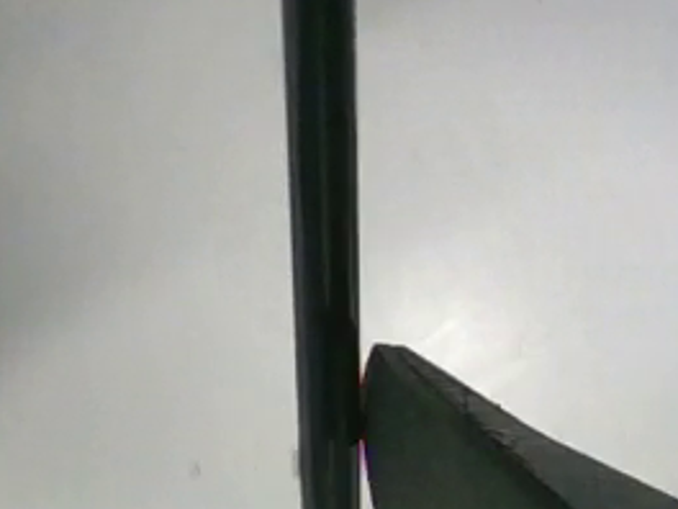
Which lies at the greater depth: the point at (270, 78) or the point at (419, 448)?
The farther one is the point at (270, 78).
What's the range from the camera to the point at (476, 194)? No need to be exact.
432 mm from the camera.
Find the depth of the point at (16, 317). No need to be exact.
That's 347 mm.
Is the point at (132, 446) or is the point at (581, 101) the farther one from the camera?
The point at (581, 101), by depth.
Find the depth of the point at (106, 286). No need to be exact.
Maybe 363 mm.
